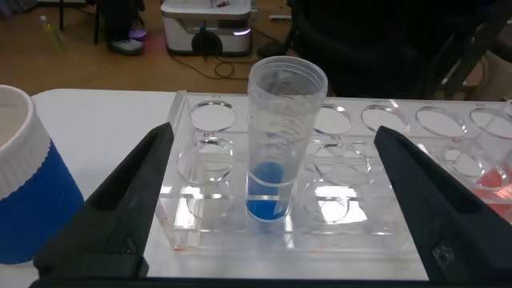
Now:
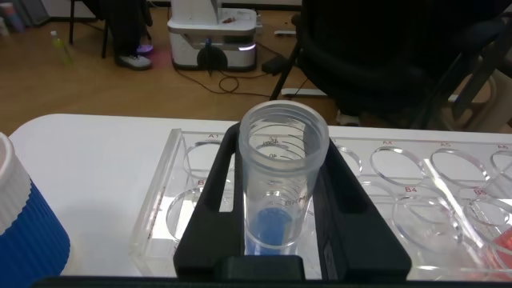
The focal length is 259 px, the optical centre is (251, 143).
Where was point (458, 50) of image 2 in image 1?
[452, 30]
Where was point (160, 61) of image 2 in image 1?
[154, 46]
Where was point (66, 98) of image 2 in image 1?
[60, 84]
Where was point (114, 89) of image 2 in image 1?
[108, 75]
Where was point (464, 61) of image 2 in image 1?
[457, 41]
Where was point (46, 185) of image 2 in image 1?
hidden
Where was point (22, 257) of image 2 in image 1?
[44, 205]
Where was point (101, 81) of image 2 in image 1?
[94, 67]
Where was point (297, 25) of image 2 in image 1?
[292, 7]
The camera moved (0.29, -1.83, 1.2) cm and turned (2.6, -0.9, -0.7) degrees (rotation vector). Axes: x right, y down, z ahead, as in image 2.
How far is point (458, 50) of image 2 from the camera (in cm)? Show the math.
In image 1: (452, 30)
Lens distortion: small
Without the rotation = (452, 30) rotated by (-2.6, 0.9, 0.7) degrees = (456, 45)
Disparity in y = 45 - 50 = -5 px, too small to triangulate
Depth by eye ≈ 64.8 cm
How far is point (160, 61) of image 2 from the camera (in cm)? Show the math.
In image 1: (154, 46)
Lens distortion: small
Without the rotation = (154, 46) rotated by (-2.6, 0.9, 0.7) degrees = (161, 59)
Disparity in y = 59 - 61 = -2 px, too small to triangulate
Depth by eye ≈ 185.9 cm
